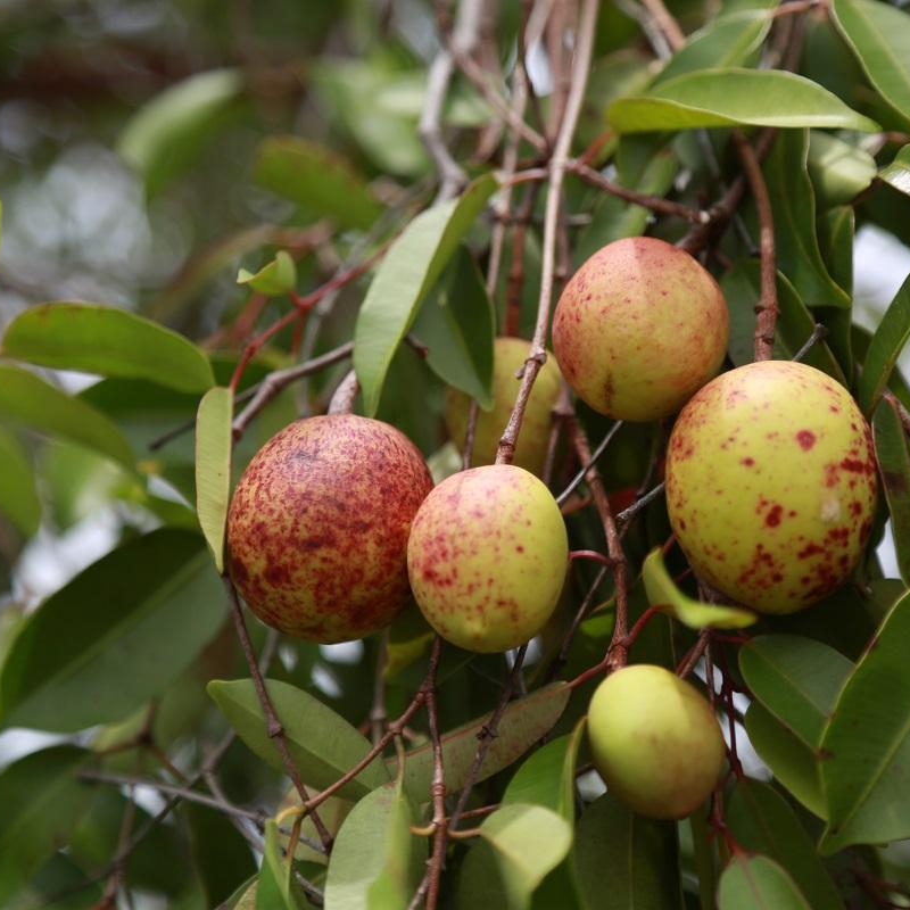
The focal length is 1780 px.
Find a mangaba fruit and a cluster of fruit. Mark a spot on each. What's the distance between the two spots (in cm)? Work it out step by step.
Mangaba fruit: pixel (772, 484), depth ≈ 33.9 cm
Cluster of fruit: pixel (512, 527), depth ≈ 33.5 cm
Gap in the image plane ≈ 5.0 cm
Depth gap = 33.9 - 33.5 = 0.4 cm
Distance = √(gap in the image plane² + depth gap²) = √(5.0² + 0.4²) = 5.0 cm
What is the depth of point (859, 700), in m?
0.332
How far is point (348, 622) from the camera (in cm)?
36.6
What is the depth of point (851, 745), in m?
0.331
